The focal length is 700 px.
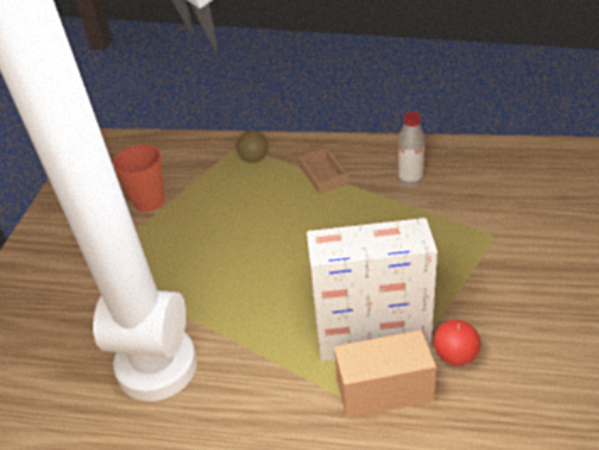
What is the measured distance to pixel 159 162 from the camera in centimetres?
132.1

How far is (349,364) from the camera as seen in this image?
3.141 feet

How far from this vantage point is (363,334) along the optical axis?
103.1cm

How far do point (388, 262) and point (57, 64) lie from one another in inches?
18.96

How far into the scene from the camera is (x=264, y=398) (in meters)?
1.02

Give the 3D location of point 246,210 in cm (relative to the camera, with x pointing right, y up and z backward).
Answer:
(-10.2, 2.7, -134.7)

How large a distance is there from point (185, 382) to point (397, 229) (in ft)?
1.27

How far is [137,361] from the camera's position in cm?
101.4

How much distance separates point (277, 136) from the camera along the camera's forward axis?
1.53 m

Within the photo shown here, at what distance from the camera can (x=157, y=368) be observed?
102.6 centimetres

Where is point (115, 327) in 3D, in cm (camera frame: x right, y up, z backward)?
(-25.5, -14.3, -96.5)

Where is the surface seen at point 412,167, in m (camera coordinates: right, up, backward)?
(0.213, 0.108, -1.325)

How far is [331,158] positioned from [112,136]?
522 millimetres

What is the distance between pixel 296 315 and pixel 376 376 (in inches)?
9.20

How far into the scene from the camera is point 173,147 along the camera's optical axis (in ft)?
5.01

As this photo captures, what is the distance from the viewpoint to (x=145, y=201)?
4.425 ft

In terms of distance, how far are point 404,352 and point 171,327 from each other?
32.7 centimetres
